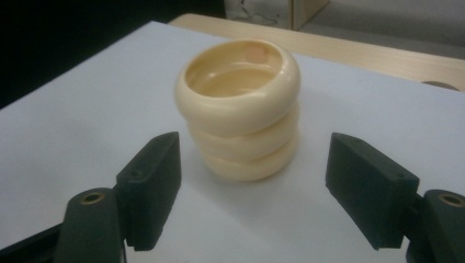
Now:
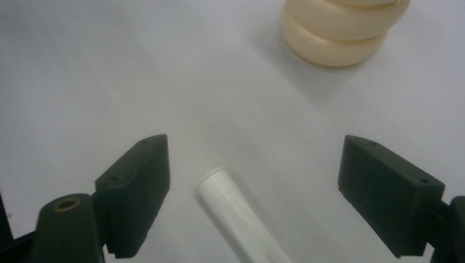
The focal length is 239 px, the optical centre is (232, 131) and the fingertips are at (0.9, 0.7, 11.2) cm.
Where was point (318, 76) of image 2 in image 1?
[252, 190]
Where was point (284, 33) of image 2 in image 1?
[207, 164]
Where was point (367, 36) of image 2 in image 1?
[275, 148]
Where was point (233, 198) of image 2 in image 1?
out of view
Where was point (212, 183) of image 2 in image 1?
out of view
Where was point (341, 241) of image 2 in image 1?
out of view
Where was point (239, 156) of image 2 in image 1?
out of view
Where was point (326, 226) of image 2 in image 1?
out of view
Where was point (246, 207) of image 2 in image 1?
out of view
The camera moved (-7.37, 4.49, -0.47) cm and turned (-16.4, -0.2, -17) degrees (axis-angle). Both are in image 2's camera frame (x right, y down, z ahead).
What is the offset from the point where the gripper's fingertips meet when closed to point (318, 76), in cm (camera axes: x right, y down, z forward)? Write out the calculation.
In image 1: (252, 190)
Lens distortion: small
Corrected for the turn = (252, 190) rotated by (16.4, 0.2, 17) degrees = (245, 125)
Shift in x = 245 - 318 = -73 px
Pixels from centre = 245 - 232 = 13 px
Depth = (focal length * move right - pixels from centre * move ahead) / shift = (239 * (-7.37) - 13 * (-0.47)) / (-73) = (-1761.43 - (-6.11)) / (-73) = -1755.32 / (-73) = 24.0 cm
Right of the camera = (x - centre x) * depth / focal length = (318 - 232) * 24.0 / 239 = 8.6 cm
Down from the camera = (y - centre y) * depth / focal length = (76 - 131) * 24.0 / 239 = -5.5 cm
From the fingertips = (right, down, depth) - fingertips = (8.6, -5.5, 24.0) - (0.9, 0.7, 11.2) = (7.7, -6.2, 12.8) cm
Would closing now pinch that exact spot? no
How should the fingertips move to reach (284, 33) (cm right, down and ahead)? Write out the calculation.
In image 1: (207, 164)
Lens distortion: small
Corrected for the turn = (207, 164) rotated by (16.4, 0.2, 17) degrees = (209, 87)
Shift in x = 209 - 284 = -75 px
Pixels from centre = 209 - 232 = -23 px
Depth = (focal length * move right - pixels from centre * move ahead) / shift = (239 * (-7.37) - (-23) * (-0.47)) / (-75) = (-1761.43 - 10.81) / (-75) = -1772.24 / (-75) = 23.6 cm
Right of the camera = (x - centre x) * depth / focal length = (284 - 232) * 23.6 / 239 = 5.1 cm
Down from the camera = (y - centre y) * depth / focal length = (33 - 131) * 23.6 / 239 = -9.7 cm
From the fingertips = (right, down, depth) - fingertips = (5.1, -9.7, 23.6) - (0.9, 0.7, 11.2) = (4.2, -10.4, 12.4) cm
Would closing now pinch that exact spot? no
